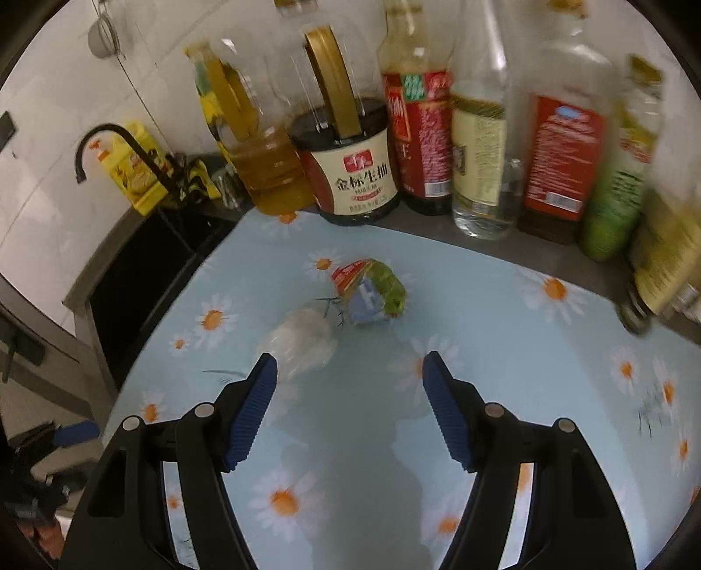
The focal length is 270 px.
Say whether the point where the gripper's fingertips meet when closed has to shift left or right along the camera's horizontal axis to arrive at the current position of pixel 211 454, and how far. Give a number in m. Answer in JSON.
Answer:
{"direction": "left", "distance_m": 0.039}

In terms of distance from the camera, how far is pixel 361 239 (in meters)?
0.272

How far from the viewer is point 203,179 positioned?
431mm

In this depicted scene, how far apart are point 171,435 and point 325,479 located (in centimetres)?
13.2

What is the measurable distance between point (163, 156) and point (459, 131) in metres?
0.659

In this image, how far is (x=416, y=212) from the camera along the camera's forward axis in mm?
274

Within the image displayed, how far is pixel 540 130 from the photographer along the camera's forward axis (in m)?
0.135

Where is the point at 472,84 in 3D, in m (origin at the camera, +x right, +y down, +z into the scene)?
(0.084, -0.139, 0.127)

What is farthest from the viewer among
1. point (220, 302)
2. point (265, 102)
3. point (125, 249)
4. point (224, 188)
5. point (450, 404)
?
point (125, 249)

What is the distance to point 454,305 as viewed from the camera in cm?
20.6

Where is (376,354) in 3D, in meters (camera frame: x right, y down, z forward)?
(0.022, 0.049, 0.201)

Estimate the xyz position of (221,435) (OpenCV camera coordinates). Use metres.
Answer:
(-0.039, 0.044, 0.068)

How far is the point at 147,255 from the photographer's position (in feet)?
1.825

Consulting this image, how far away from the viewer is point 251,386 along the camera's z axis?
90 mm

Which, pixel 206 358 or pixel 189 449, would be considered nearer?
pixel 189 449

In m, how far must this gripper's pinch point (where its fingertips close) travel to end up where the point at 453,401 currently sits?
0.060

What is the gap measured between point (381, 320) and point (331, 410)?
0.082 meters

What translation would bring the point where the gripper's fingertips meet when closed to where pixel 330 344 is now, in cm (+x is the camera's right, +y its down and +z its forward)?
(-1.4, 0.2, 6.3)

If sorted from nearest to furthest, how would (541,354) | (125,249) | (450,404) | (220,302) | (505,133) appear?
(450,404)
(505,133)
(541,354)
(220,302)
(125,249)

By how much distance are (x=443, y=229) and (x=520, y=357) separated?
14.4 centimetres

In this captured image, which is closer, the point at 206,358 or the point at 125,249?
the point at 206,358

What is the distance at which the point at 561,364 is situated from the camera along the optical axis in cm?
15.2

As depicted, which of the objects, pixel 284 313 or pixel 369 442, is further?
pixel 284 313

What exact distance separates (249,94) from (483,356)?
0.322 m

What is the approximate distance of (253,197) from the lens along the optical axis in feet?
1.100

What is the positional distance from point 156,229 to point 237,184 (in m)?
0.376

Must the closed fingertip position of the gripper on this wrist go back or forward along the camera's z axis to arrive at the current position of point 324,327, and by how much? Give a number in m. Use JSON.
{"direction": "forward", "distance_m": 0.062}
